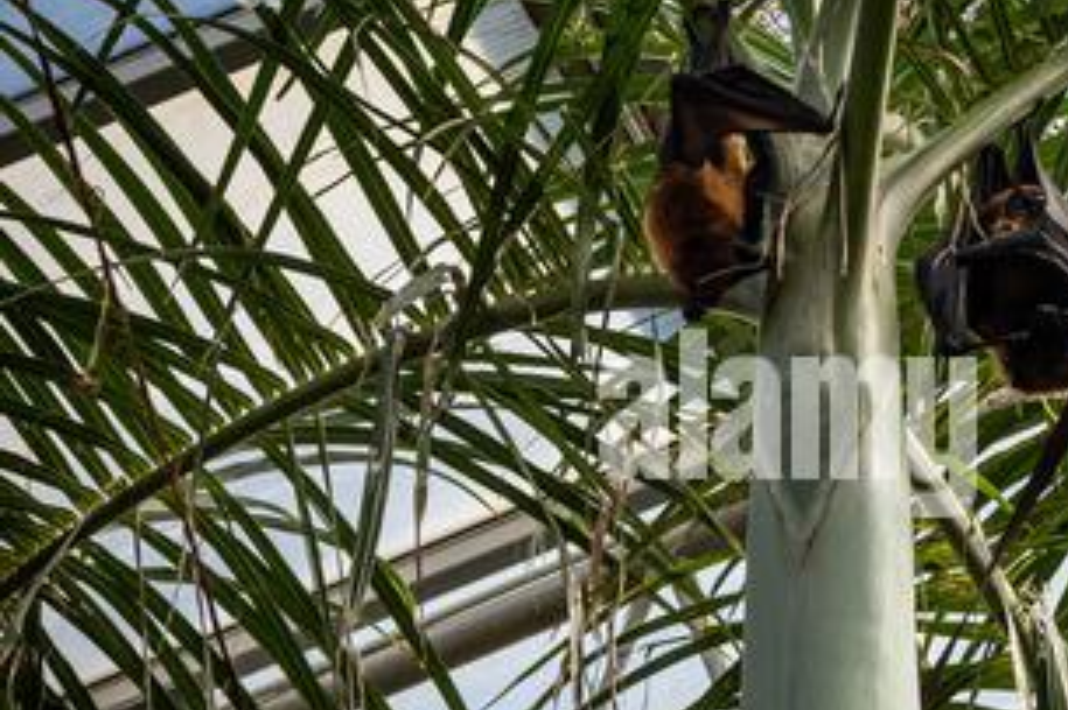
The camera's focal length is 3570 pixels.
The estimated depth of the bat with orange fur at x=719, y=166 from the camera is 9.0 ft.
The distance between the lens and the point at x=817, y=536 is 7.9 ft.
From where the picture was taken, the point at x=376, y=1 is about 10.0 ft away.
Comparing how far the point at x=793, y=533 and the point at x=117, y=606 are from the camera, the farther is the point at x=117, y=606.
